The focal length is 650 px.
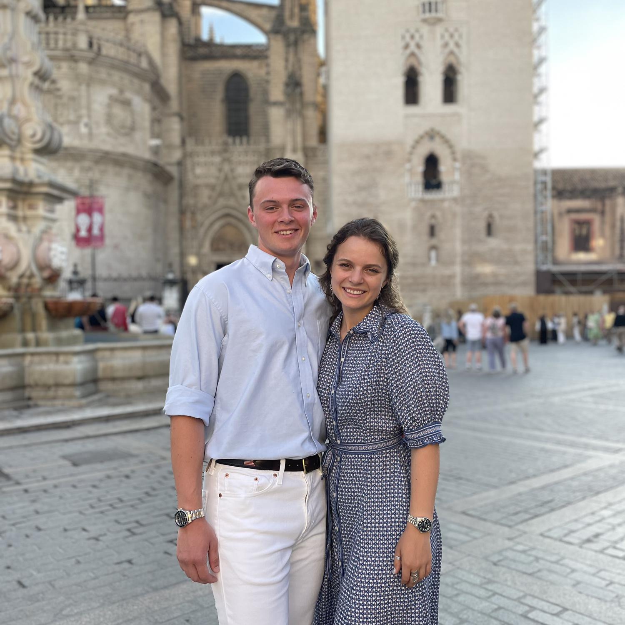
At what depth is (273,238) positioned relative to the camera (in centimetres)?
220

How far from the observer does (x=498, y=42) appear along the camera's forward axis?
34.2 meters

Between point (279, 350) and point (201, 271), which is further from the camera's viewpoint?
point (201, 271)

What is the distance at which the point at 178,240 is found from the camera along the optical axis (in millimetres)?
36156

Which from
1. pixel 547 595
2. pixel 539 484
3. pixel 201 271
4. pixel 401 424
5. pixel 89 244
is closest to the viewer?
pixel 401 424

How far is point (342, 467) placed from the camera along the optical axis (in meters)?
2.16

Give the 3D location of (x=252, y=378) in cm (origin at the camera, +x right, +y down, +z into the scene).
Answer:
(-19, 21, 208)

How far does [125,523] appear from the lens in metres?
4.72

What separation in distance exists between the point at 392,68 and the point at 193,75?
12.5m

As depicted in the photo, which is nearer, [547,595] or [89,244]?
[547,595]

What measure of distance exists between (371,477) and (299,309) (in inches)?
23.9

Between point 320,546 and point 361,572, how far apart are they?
216mm

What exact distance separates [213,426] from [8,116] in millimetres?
9539

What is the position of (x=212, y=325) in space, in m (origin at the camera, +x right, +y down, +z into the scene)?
(-0.32, 0.04, 2.08)

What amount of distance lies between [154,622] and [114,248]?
29.4m

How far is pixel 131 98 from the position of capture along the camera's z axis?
103 ft

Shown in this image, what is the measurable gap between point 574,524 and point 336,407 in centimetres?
340

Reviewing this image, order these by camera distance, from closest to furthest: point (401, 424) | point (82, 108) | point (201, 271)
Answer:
point (401, 424), point (82, 108), point (201, 271)

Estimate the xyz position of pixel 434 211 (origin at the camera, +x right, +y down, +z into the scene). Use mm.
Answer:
(6430, -5309, 34281)

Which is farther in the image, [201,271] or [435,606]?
[201,271]

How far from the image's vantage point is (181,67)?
124 ft

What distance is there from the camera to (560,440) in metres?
7.67

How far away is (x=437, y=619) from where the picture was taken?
220cm
